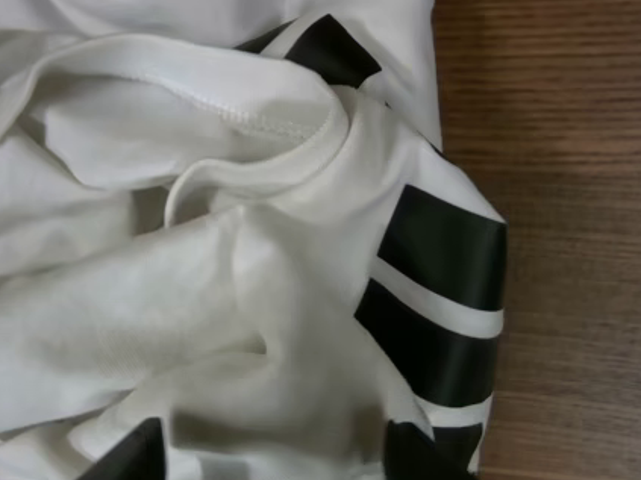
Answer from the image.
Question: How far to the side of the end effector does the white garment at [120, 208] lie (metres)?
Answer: It's 0.046m left.

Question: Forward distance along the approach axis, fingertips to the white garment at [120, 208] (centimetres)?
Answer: Something like 5.8cm.

